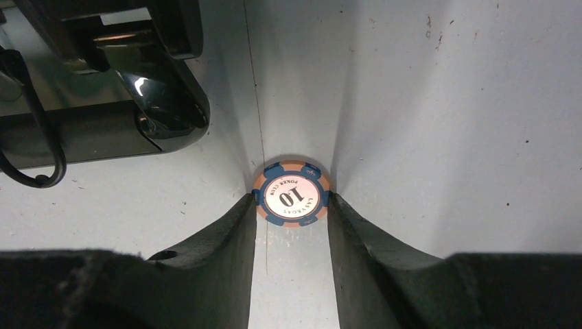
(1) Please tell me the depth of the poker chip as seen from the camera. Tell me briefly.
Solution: Around 14.2 cm.
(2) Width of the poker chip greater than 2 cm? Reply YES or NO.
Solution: YES.
